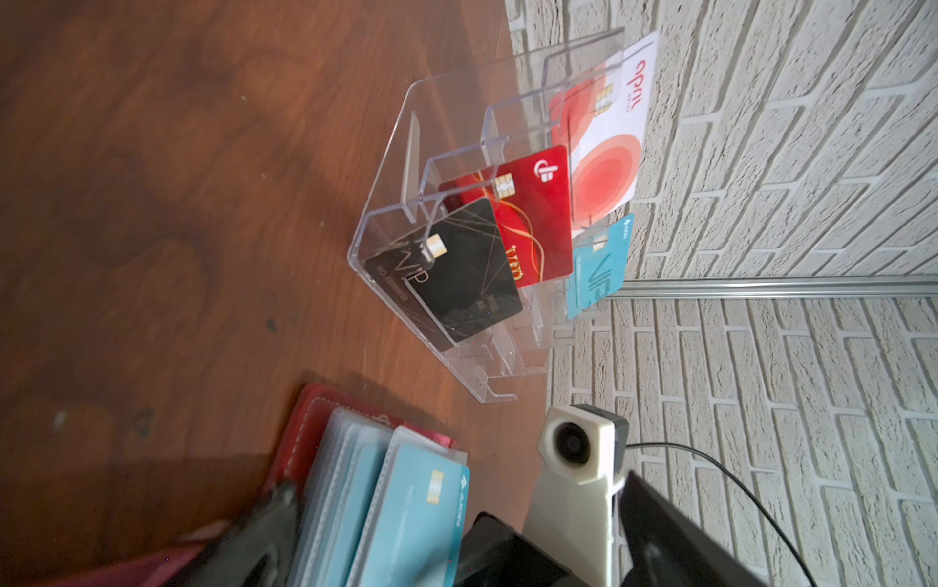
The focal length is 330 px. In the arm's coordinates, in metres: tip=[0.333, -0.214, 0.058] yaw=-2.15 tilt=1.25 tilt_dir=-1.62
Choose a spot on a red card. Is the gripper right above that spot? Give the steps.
Red card: at (529, 190)
Spot straight below the gripper: (376, 481)
Error right in the picture ≈ 0.056 m
Error up in the picture ≈ 0.100 m
Picture right, in the arm's axes = (cos(yaw), sin(yaw)) = (cos(-2.15), sin(-2.15)) = (-0.547, -0.837)
Picture up, in the arm's axes = (-sin(yaw), cos(yaw)) = (0.837, -0.547)
Move = error right · picture right + error up · picture up = 0.056 · (-0.547, -0.837) + 0.100 · (0.837, -0.547) = (0.053, -0.102) m
Target = tip + move = (0.333, -0.214) + (0.053, -0.102) = (0.386, -0.316) m
Length of the move = √(0.053² + (-0.102)²) = 0.115 m
Lined up (within 0.02 m)? 0.115 ≥ 0.02, so no
